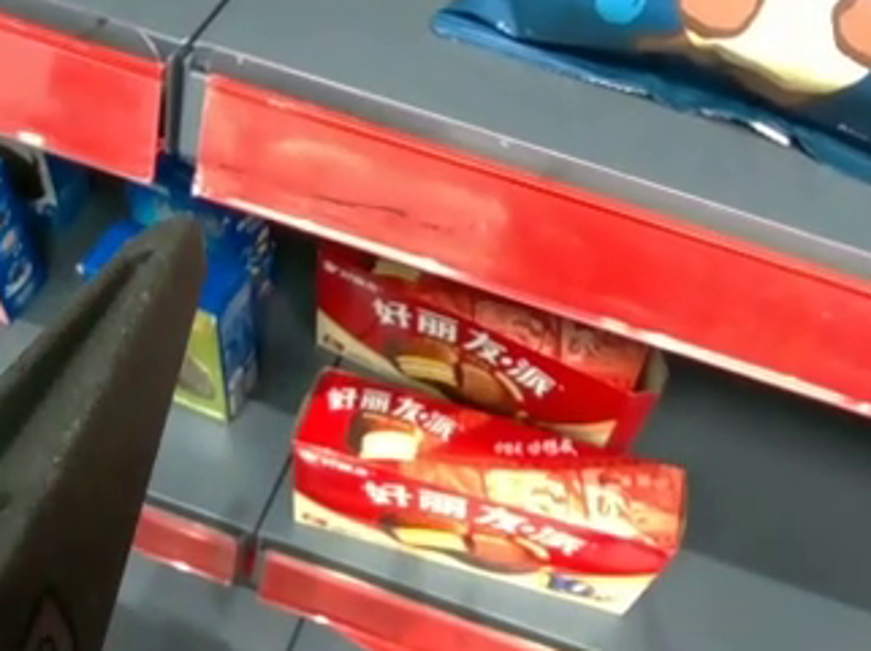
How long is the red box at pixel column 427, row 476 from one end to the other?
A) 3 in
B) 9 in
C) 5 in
B) 9 in
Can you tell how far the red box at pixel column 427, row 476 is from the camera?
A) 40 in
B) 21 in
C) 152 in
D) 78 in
B) 21 in
